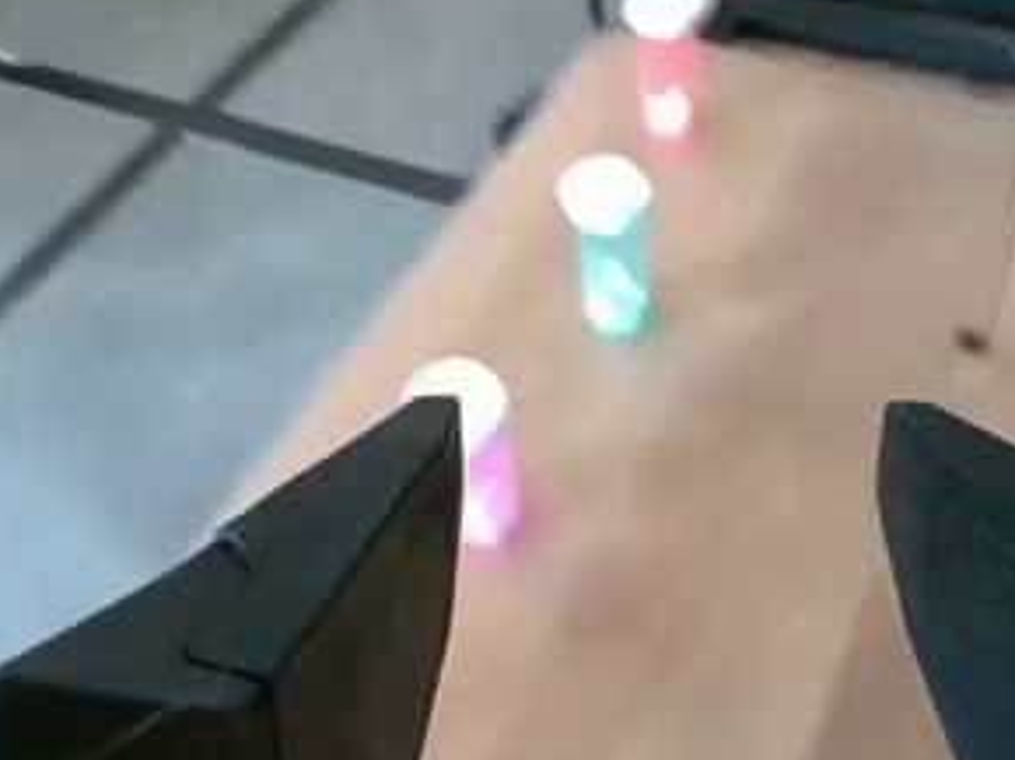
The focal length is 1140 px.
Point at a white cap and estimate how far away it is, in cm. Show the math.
Pixel: (600, 183)
Endpoints: (574, 164), (633, 224)
Span in the image = √((633 − 574)² + (224 − 164)²) = 84 px
Actual span ≈ 2.9 cm
Depth = focal length × actual span ÷ span in the image = 1140 × 2.9 ÷ 84 = 39.4 cm
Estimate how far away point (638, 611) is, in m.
0.328
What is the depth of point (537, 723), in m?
0.308
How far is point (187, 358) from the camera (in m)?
1.743
